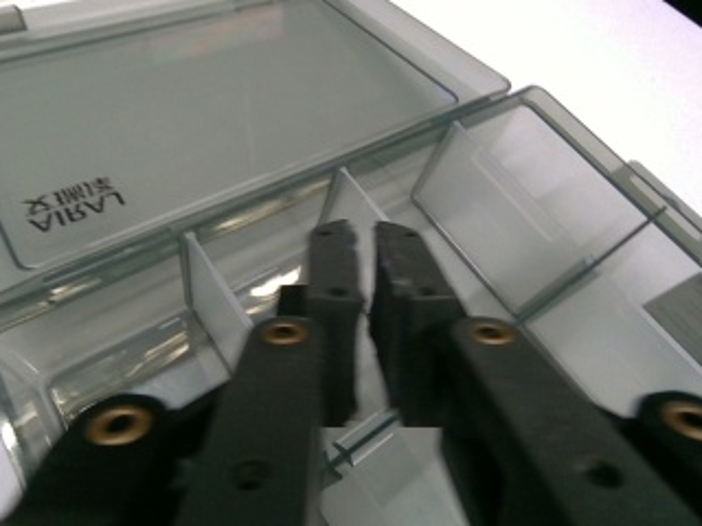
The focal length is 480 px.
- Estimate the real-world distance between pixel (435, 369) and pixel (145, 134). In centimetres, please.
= 14.3
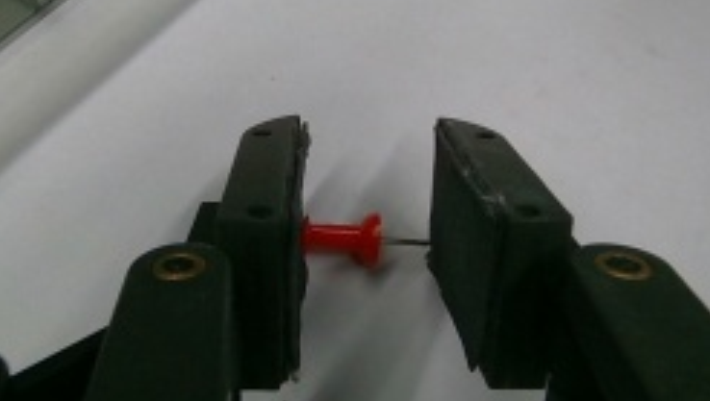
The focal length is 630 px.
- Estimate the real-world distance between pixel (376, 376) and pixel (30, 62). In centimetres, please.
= 8.9
